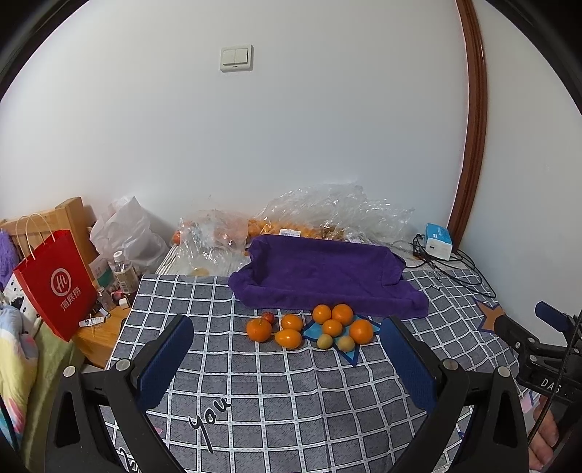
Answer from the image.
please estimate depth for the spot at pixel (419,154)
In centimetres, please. 59
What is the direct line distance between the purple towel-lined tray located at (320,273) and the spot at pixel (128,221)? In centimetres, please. 53
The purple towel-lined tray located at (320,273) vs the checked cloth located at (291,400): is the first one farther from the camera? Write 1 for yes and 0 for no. 1
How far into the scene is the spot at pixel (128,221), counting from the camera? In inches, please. 20
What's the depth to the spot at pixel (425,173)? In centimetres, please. 62
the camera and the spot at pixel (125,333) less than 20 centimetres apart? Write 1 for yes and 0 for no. 0
